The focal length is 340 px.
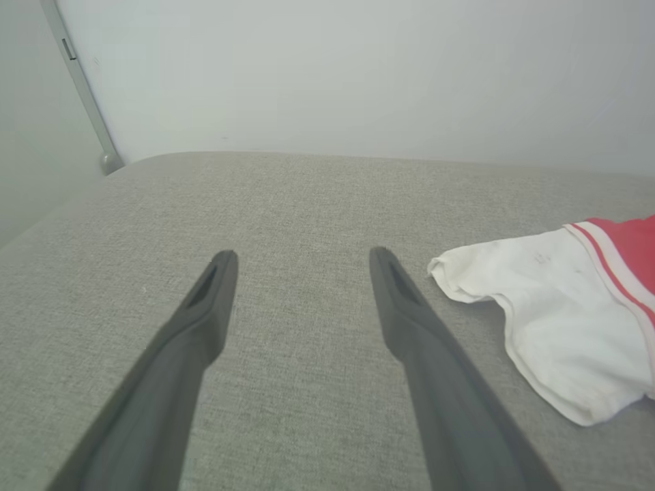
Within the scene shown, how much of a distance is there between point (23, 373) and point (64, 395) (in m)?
0.037

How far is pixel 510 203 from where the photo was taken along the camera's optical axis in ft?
0.963

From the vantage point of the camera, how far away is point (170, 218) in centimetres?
29.2

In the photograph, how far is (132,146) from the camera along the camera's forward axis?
2.330ft

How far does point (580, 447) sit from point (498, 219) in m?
0.172

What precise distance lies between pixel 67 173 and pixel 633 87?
0.964 metres

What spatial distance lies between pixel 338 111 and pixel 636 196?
1.387ft

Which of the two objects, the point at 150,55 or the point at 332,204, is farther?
the point at 150,55

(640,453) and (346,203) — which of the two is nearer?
(640,453)

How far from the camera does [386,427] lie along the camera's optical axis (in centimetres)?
15.4

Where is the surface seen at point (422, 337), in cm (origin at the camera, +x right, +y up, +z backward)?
(2.0, -2.0, -7.3)

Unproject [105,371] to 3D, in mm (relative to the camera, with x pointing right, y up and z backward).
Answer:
(-123, -70, -179)

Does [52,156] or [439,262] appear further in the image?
[52,156]

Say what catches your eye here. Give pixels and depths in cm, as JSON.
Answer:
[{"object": "pale grey wall", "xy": [361, 82], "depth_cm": 53.2}]

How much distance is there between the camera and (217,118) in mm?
627

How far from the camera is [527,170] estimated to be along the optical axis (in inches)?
14.09

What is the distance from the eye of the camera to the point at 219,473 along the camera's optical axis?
0.470 ft

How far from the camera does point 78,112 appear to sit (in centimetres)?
62.3
